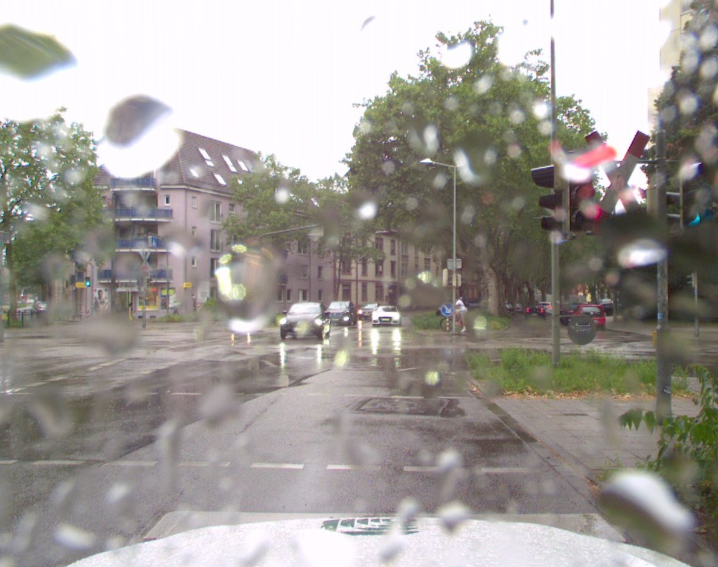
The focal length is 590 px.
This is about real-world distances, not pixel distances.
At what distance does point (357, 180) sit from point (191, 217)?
24217mm

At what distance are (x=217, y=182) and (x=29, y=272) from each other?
885 inches

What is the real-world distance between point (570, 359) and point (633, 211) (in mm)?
4907

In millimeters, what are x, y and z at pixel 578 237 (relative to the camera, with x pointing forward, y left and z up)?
(7198, -2690, 556)

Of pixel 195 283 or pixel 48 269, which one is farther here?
pixel 48 269

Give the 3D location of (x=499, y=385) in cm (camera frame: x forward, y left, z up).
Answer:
(935, -224, -163)

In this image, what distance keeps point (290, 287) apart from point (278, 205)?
13.9 meters

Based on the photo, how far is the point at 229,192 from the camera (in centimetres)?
5799

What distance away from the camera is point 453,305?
27629 millimetres

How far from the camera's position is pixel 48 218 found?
38.3 meters

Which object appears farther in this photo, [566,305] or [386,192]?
[386,192]

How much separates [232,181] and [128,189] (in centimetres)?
931

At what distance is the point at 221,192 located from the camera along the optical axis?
57232 mm

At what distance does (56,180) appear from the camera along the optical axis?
123ft

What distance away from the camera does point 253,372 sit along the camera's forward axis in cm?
2996

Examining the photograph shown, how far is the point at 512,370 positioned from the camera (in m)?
10.0

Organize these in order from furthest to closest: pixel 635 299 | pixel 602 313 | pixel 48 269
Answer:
pixel 48 269 → pixel 635 299 → pixel 602 313

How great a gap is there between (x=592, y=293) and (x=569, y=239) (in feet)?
2.29

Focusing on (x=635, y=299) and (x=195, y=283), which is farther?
(x=195, y=283)

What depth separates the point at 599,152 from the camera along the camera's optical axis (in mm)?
7070

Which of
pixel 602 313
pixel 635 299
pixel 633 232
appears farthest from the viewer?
pixel 635 299

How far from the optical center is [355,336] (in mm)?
25291

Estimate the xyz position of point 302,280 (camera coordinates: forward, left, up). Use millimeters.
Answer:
(67997, 6617, 289)
